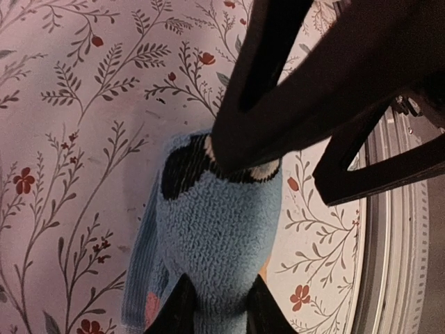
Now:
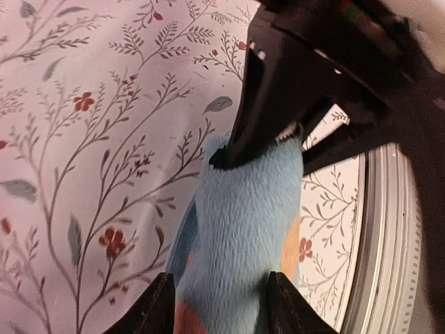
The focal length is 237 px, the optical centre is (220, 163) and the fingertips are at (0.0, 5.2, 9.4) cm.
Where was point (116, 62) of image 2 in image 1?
[52, 120]
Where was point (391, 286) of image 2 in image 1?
[398, 296]
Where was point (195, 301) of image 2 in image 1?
out of view
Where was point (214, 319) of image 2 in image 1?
out of view
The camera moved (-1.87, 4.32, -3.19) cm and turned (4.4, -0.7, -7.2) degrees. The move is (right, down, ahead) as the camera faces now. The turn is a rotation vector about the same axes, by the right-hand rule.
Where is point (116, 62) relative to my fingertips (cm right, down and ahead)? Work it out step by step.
In image 1: (52, 120)
Lens distortion: large, but it mostly cancels out here
With the camera's turn undone = (52, 120) rotated by (-4.4, 0.7, 7.2) degrees = (64, 119)
Disparity in y = 119 - 62 = 57 px
Pixels from centre = 119 - 163 = -44 px
Depth = (focal length × move down - pixels from centre × move ahead) / disparity = (237 × 4.32 - (-44) × (-3.19)) / 57 = (1023.84 - 140.36) / 57 = 883.48 / 57 = 15.5 cm
Right of the camera ≈ -7.8 cm
Down from the camera ≈ -7.5 cm
Offset = (right, down, depth) - fingertips = (-7.8, -7.5, 15.5) - (0.0, 5.2, 9.4) = (-7.8, -12.7, 6.1) cm
Between the fingers? no
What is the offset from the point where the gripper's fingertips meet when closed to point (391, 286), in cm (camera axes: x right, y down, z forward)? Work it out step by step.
In image 1: (398, 296)
Lens distortion: too large to triangulate
Estimated depth ≈ 19.2 cm
Right of the camera ≈ 19.0 cm
Down from the camera ≈ 13.6 cm
Offset = (right, down, depth) - fingertips = (19.0, 13.6, 19.2) - (0.0, 5.2, 9.4) = (19.0, 8.4, 9.8) cm
Between the fingers? no
